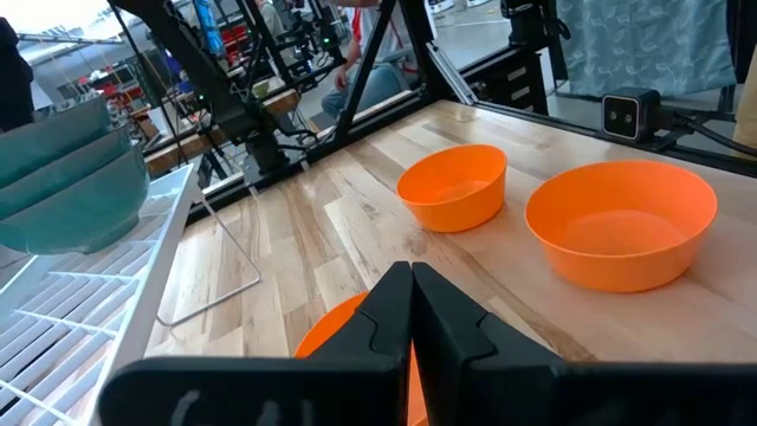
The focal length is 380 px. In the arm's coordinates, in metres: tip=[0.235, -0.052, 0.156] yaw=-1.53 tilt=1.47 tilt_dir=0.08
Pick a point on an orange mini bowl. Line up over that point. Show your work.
Orange mini bowl: at (621, 213)
Where the gripper would land: below the picture
Gap right in the picture ≈ 0.152 m
Gap up in the picture ≈ 0.204 m
Picture right, in the arm's axes = (cos(yaw), sin(yaw)) = (cos(-1.53), sin(-1.53)) = (0.041, -0.999)
Picture up, in the arm's axes = (-sin(yaw), cos(yaw)) = (0.999, 0.041)
Move = gap right × picture right + gap up × picture up = 0.152 × (0.041, -0.999) + 0.204 × (0.999, 0.041) = (0.210, -0.143) m
New position = tip + move = (0.235, -0.052) + (0.210, -0.143) = (0.445, -0.195) m
Length of the move = √(0.210² + (-0.143)²) = 0.254 m
Already lined up (within 0.02 m)? 0.254 ≥ 0.02, so no
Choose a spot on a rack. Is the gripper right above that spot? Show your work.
Rack: at (79, 301)
Where the gripper would land: below the picture
Gap right in the picture ≈ -0.218 m
Gap up in the picture ≈ 0.101 m
Picture right, in the arm's axes = (cos(yaw), sin(yaw)) = (cos(-1.53), sin(-1.53)) = (0.041, -0.999)
Picture up, in the arm's axes = (-sin(yaw), cos(yaw)) = (0.999, 0.041)
Move = gap right × picture right + gap up × picture up = -0.218 × (0.041, -0.999) + 0.101 × (0.999, 0.041) = (0.092, 0.222) m
New position = tip + move = (0.235, -0.052) + (0.092, 0.222) = (0.327, 0.170) m
Length of the move = √(0.092² + 0.222²) = 0.240 m
Lined up (within 0.02 m)? 0.240 ≥ 0.02, so no
